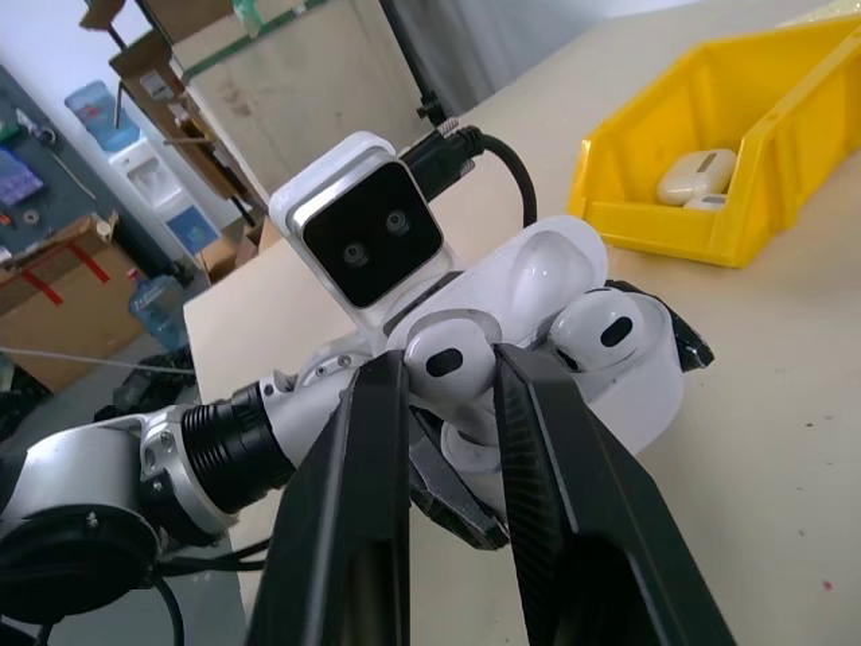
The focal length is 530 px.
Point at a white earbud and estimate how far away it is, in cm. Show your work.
Pixel: (596, 333)
Edges: (559, 353), (637, 307)
Size in the image = sqrt((637 - 559)^2 + (353 - 307)^2) = 91 px
True size: about 2.2 cm
Depth = focal length * true size / size in the image = 530 * 2.2 / 91 = 12.8 cm
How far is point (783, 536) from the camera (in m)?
0.193
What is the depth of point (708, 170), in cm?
35.7
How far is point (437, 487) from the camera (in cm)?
14.2
